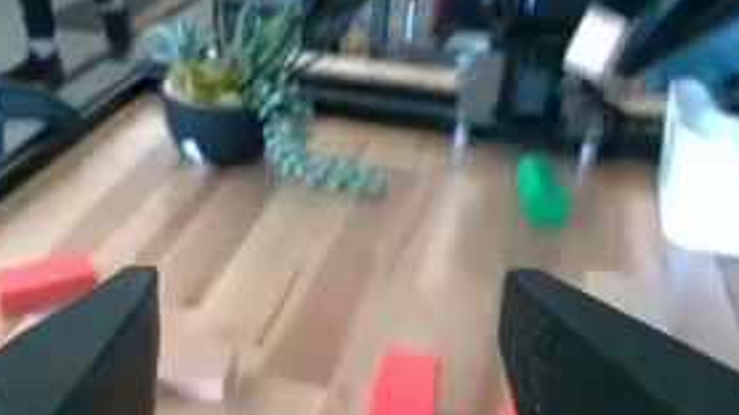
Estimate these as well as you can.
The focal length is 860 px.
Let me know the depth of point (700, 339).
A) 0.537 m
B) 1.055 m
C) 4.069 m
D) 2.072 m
A
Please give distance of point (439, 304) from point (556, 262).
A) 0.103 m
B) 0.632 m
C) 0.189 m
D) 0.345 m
A
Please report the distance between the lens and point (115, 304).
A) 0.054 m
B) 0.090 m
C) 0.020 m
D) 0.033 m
B
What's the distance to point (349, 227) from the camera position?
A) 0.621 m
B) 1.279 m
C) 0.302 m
A
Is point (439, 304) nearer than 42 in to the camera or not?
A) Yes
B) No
A
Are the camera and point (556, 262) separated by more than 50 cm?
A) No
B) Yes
B
